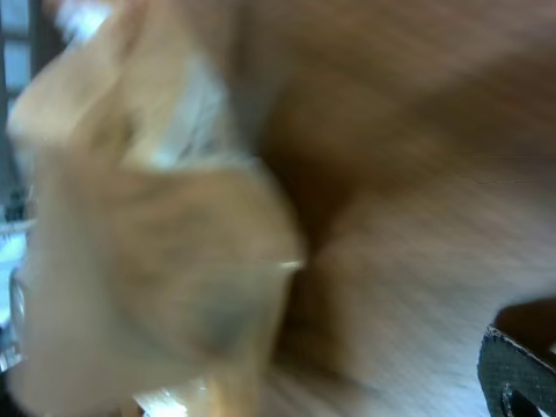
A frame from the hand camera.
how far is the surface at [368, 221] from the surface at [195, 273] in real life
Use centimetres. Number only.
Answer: 5.7
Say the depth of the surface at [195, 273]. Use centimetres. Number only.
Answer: 10.6
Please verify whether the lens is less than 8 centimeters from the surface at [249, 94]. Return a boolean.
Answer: false
